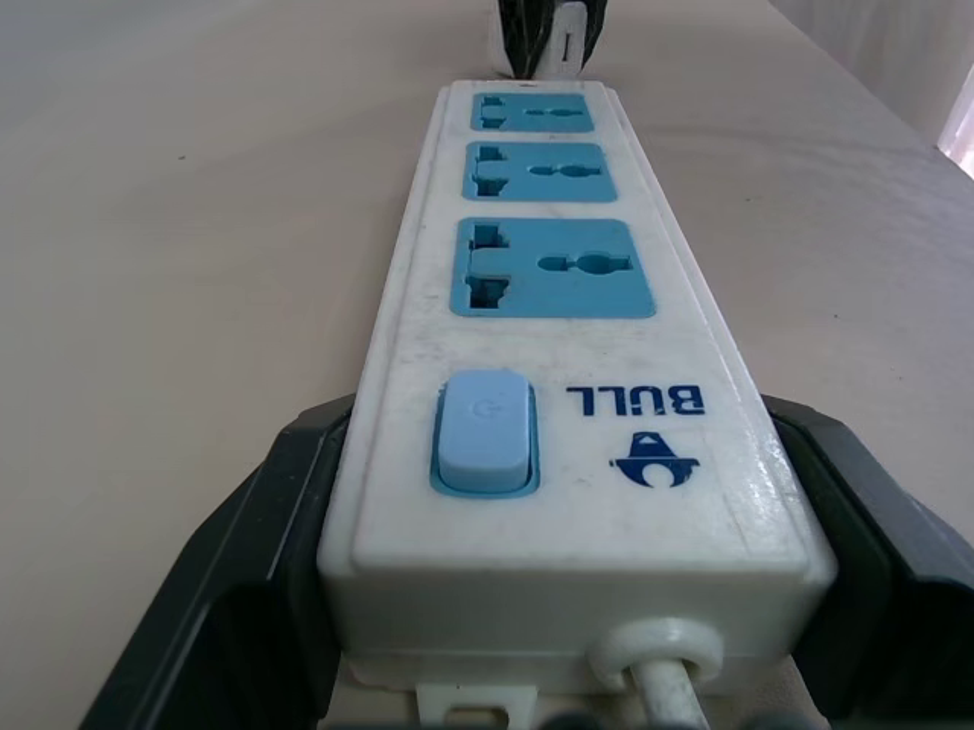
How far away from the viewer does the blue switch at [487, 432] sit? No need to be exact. about 0.07m
